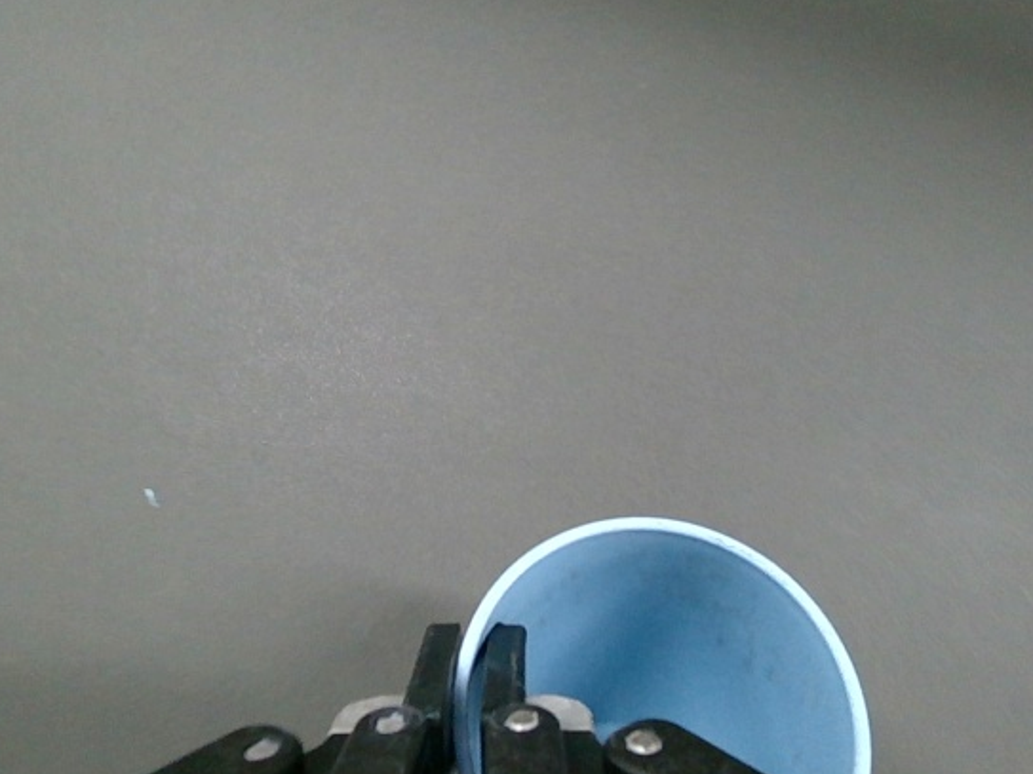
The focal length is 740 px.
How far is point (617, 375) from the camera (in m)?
0.299
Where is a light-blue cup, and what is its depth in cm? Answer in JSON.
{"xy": [655, 619], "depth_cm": 19.2}
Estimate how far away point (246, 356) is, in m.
0.307
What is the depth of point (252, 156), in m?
0.329
